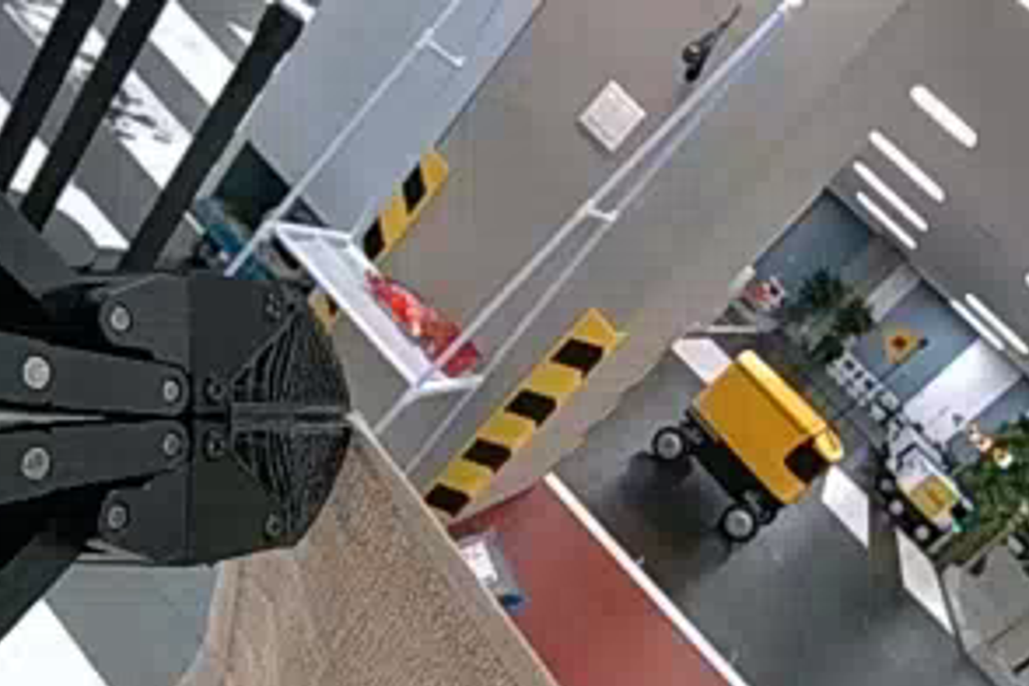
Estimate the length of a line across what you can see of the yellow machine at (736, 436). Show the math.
Real size ≈ 68.6 cm
Endpoints: (701, 397), (793, 499)
Size in the image = sqrt((793 - 701)^2 + (499 - 397)^2) = 137 px
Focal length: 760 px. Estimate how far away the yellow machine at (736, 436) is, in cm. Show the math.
Depth = focal length * real size / size in the image = 760 * 68.6 / 137 = 380.6 cm
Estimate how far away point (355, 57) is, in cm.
206.6
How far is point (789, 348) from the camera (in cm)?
944.9
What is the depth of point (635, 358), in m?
2.32
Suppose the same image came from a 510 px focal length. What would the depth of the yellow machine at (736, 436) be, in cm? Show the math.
Depth = focal length * real size / size in the image = 510 * 68.6 / 137 = 255.4 cm
